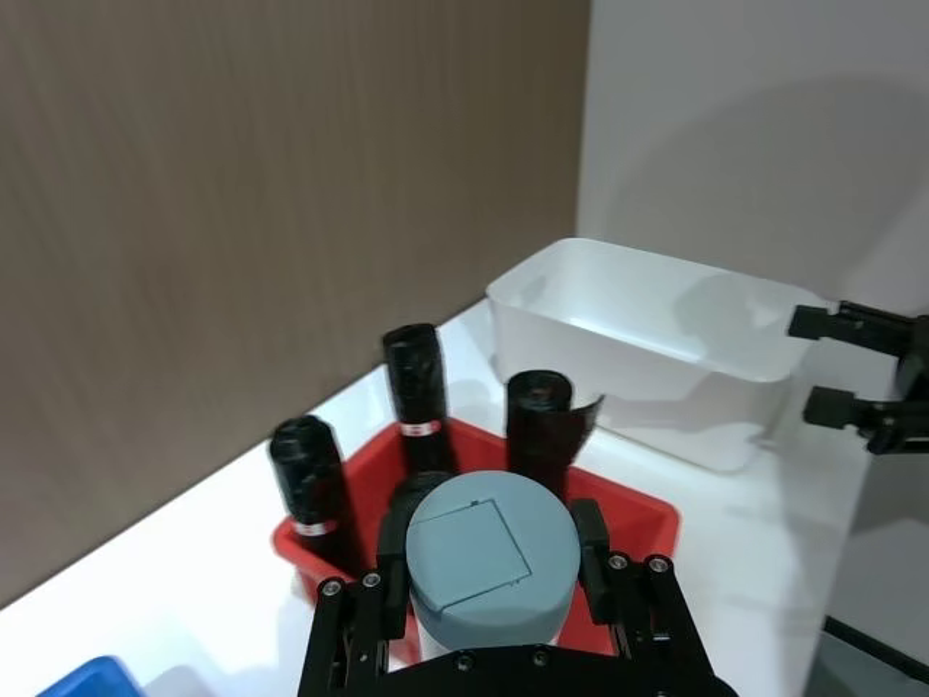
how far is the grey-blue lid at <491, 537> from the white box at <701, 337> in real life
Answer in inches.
about 22.3 inches
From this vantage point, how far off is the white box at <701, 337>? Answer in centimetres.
about 66.2 centimetres
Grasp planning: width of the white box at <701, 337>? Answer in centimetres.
about 29.3 centimetres
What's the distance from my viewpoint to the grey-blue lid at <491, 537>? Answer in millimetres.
about 166 millimetres
